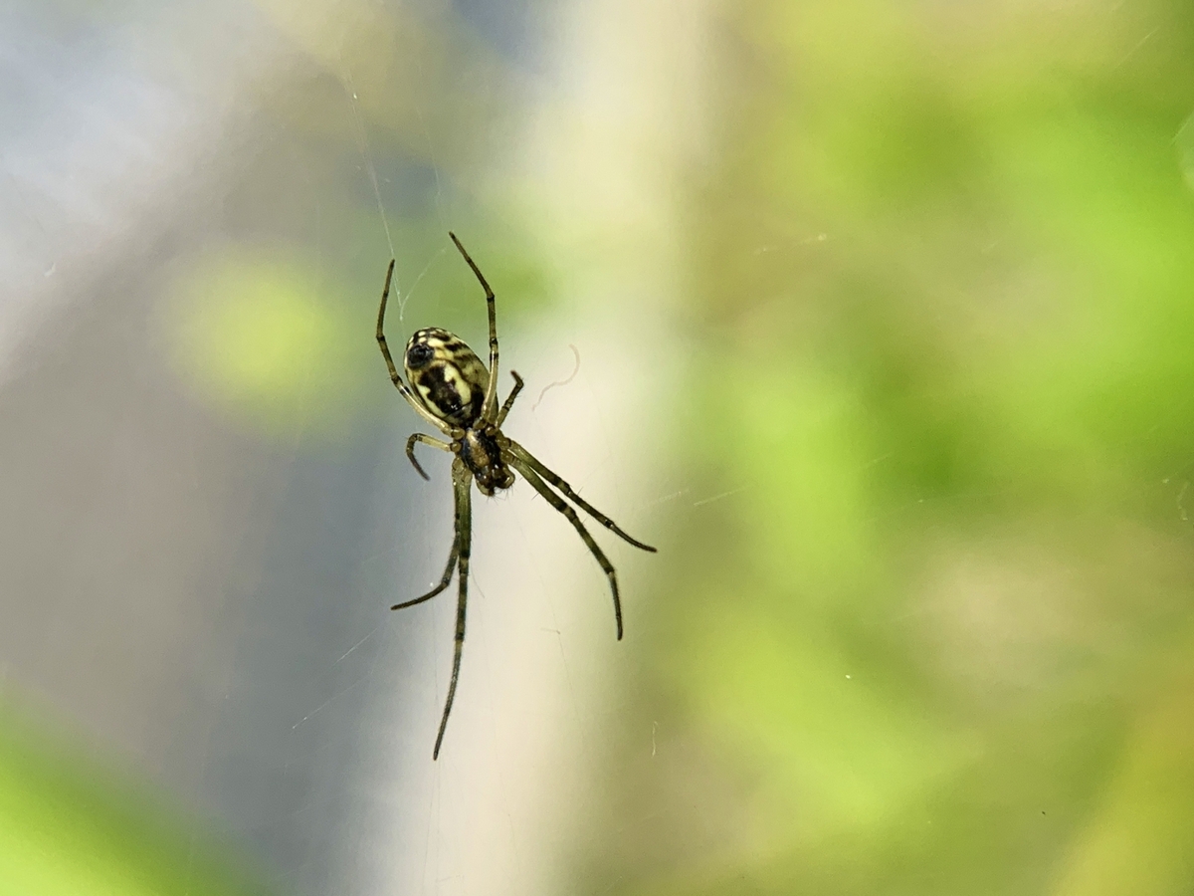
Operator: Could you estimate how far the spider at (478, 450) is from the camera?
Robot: 1.5 in.
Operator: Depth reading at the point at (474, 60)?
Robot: 1.9 in.
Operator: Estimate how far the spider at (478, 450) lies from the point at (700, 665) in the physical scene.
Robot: 0.5 in.
